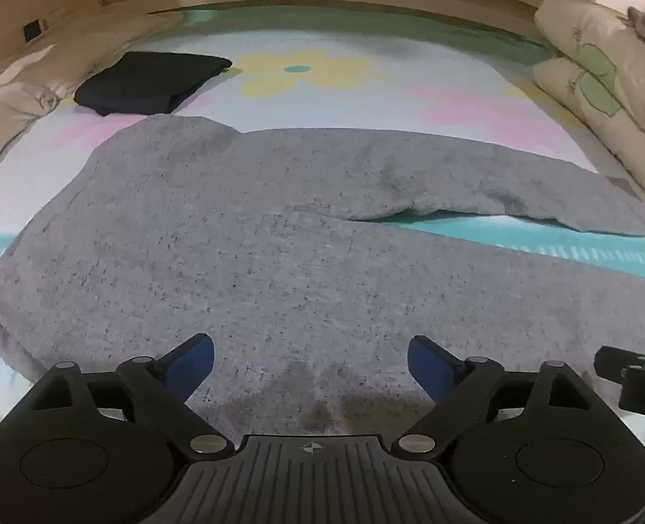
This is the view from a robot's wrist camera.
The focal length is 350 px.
depth of pixel 399,312 = 27.2cm
depth of pixel 359,16 = 100.6cm
depth of pixel 195,112 = 54.5cm
depth of pixel 372,406 = 22.5cm
depth of pixel 230,69 = 67.5cm
depth of pixel 182,108 = 55.7cm
sensor-to-pixel 365,260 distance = 30.5cm
